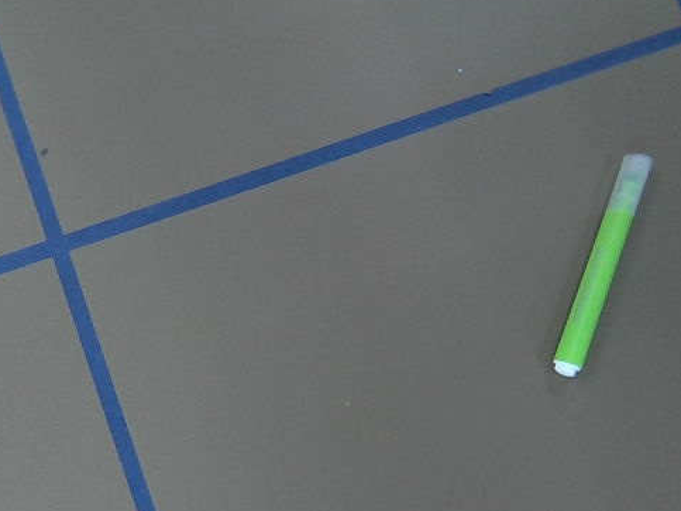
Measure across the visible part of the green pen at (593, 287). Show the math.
True span ≈ 13.5 cm
Edge pixels: (564, 374), (639, 154)
Span in the image = sqrt((639 - 564)^2 + (374 - 154)^2) = 232 px
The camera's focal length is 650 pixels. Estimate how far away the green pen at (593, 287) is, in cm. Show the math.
Distance = focal length * true span / span in the image = 650 * 13.5 / 232 = 37.8 cm
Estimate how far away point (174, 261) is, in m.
0.38
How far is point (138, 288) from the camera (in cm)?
38.1
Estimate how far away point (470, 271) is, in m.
0.38
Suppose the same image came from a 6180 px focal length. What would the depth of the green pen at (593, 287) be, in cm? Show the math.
Distance = focal length * true span / span in the image = 6180 * 13.5 / 232 = 359.6 cm
